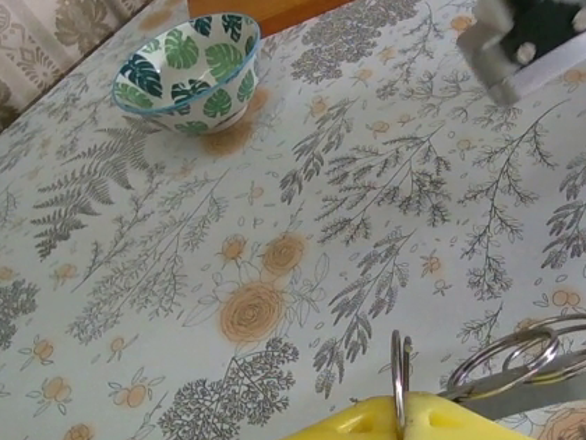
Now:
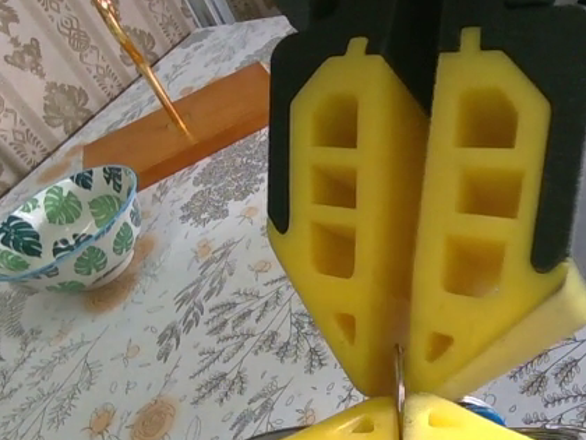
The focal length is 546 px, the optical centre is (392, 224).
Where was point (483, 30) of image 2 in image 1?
moved
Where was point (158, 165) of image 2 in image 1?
[265, 21]
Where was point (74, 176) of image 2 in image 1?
[193, 21]
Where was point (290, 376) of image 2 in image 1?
[414, 227]
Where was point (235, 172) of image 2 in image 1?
[345, 34]
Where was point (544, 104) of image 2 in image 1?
moved
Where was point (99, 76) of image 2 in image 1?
out of view
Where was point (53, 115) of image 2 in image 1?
out of view
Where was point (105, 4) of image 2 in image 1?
out of view
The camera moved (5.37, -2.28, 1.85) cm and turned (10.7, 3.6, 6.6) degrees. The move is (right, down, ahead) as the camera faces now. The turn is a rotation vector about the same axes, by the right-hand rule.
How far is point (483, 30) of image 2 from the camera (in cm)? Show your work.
Match in image 1: it moved, so can't triangulate
Depth by eye ~ 8.7 cm
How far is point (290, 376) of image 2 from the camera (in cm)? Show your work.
Match in image 1: (414, 227)
Lens distortion: small
Without the rotation = (414, 227) rotated by (-10.7, -3.6, -6.6) degrees = (386, 329)
Parallax in x = 386 - 290 = 96 px
Pixels from centre = 386 - 392 = -6 px
Depth = (focal length * move right - pixels from centre * move ahead) / parallax = (546 * 5.37 - (-6) * 1.85) / 96 = (2932.02 - (-11.1)) / 96 = 2943.12 / 96 = 30.7 cm
